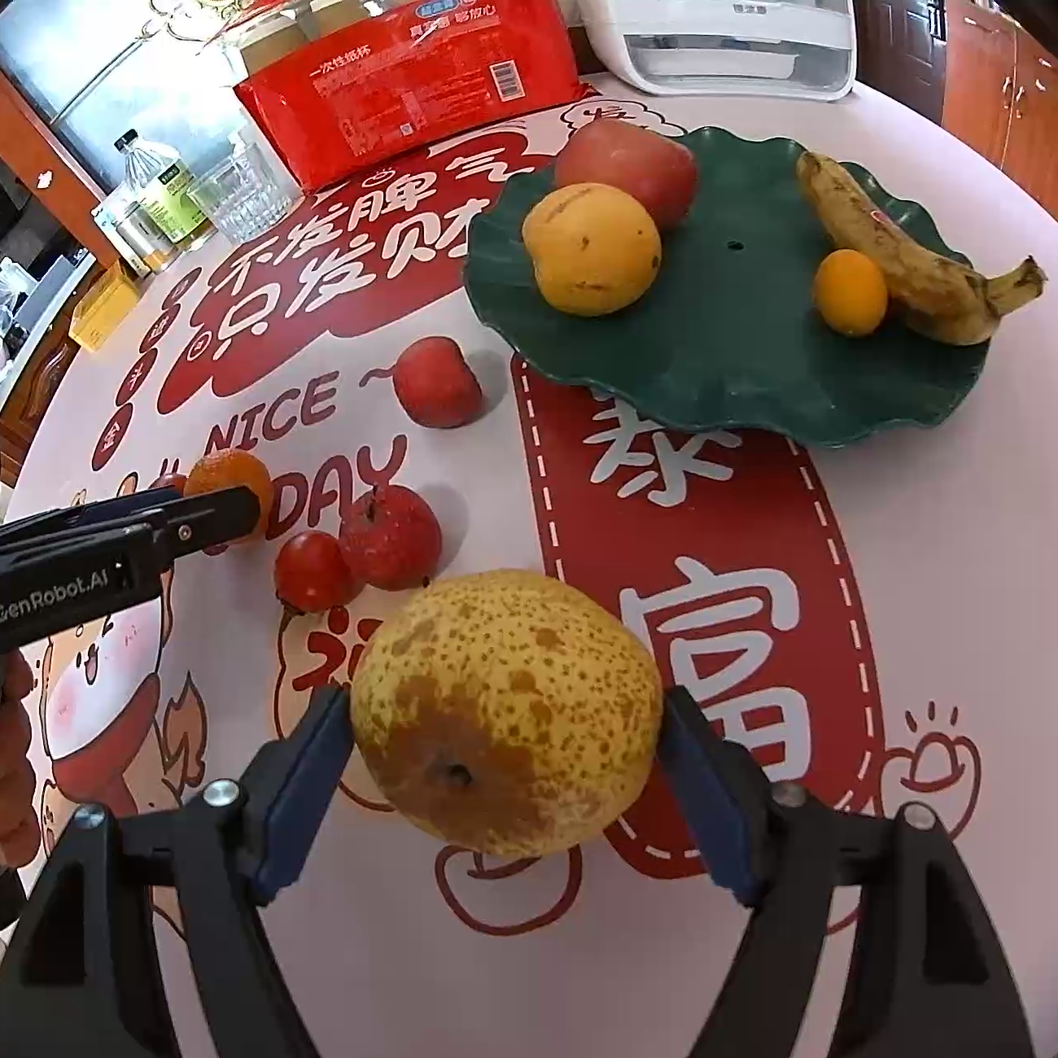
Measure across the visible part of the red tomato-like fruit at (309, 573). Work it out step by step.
Physical size ≈ 2.8 cm
Edge pixels: (291, 538), (330, 610)
Apparent size = √((330 - 291)² + (610 - 538)²) = 82 px
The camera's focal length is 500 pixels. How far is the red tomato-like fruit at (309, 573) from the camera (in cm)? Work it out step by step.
Depth = focal length × physical size / apparent size = 500 × 2.8 / 82 = 17.1 cm
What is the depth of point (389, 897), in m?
0.13
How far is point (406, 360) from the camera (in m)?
0.17
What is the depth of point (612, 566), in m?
0.15
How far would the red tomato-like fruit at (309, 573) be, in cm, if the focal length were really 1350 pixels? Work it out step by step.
Depth = focal length × physical size / apparent size = 1350 × 2.8 / 82 = 46.1 cm
